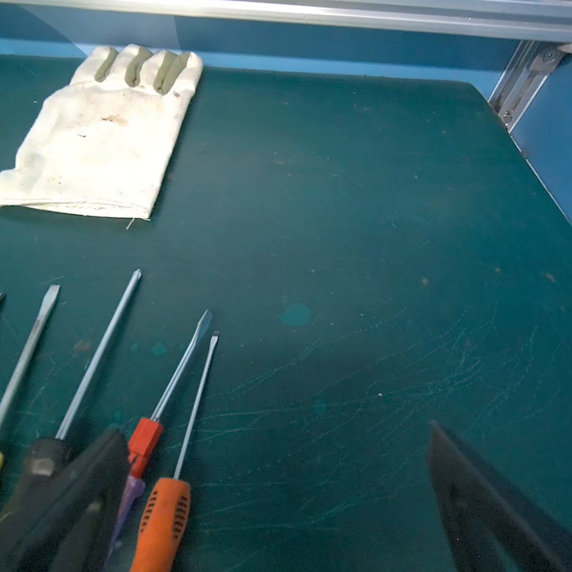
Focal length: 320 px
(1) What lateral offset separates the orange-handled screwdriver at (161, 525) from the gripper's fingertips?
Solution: Left by 2.0in
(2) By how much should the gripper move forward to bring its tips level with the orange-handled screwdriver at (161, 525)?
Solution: 0.6in
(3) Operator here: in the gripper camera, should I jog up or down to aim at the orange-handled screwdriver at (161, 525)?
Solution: Down
